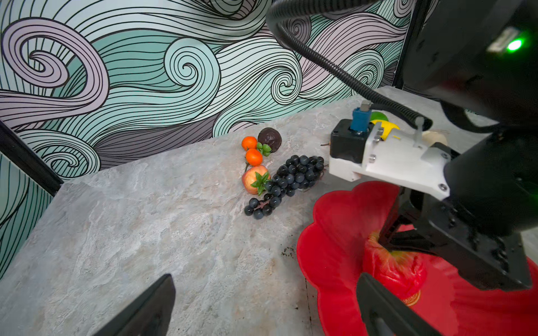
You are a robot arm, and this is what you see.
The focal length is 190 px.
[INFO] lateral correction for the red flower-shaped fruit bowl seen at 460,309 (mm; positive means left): -232
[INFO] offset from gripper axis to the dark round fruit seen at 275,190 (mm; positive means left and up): -23, -94
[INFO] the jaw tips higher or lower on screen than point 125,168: lower
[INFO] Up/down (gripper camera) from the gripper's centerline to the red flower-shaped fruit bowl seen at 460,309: down
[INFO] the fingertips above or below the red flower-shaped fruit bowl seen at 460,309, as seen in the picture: above
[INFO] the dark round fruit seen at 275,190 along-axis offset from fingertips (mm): 232
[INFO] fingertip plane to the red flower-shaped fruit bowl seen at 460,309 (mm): 67
